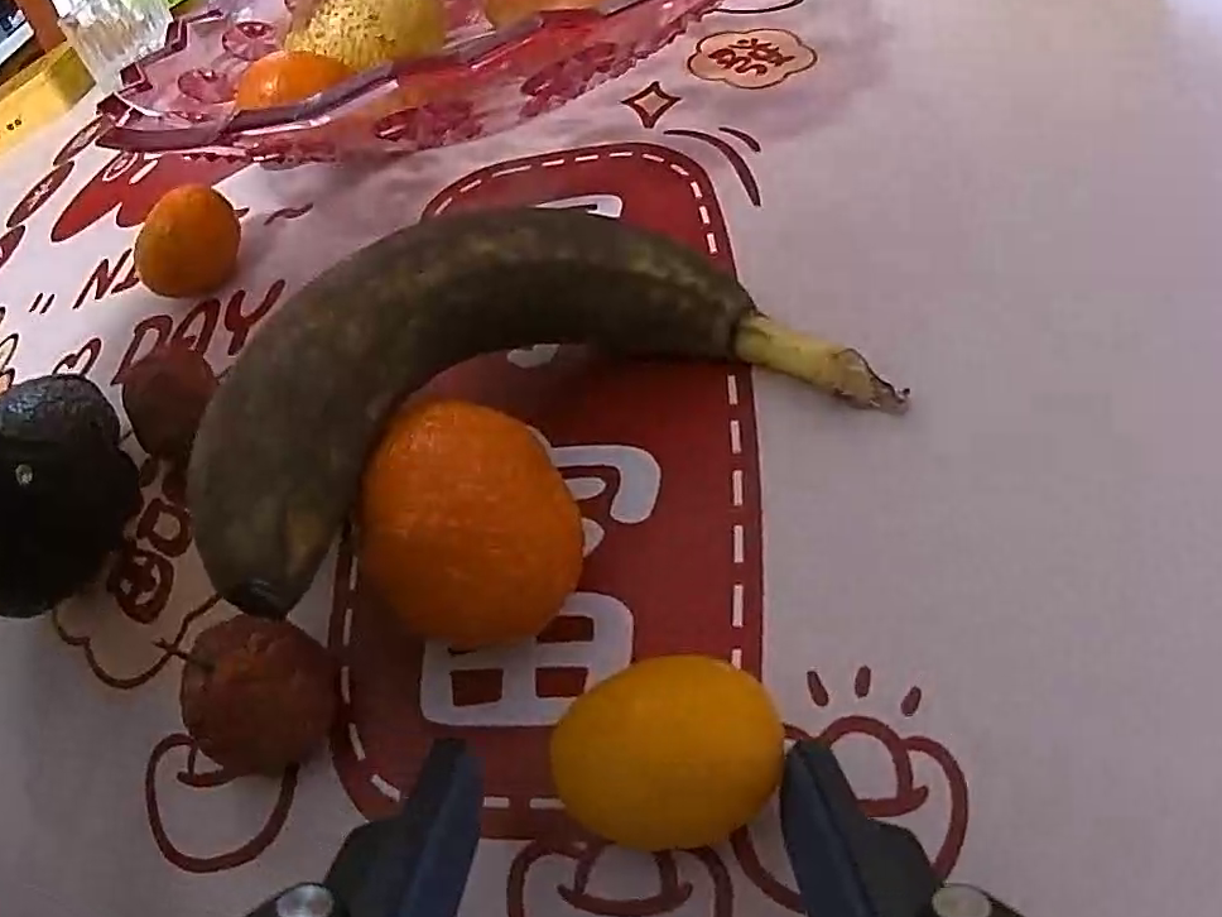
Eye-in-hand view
(1) Scanning the photo from the right edge inward, does the brown fruit located at (x=254, y=694) show up earlier than the blackened banana?
Solution: No.
(2) In the horizontal range covered by the brown fruit located at (x=254, y=694) and the blackened banana, is the brown fruit located at (x=254, y=694) at the left or right end?
Solution: Left.
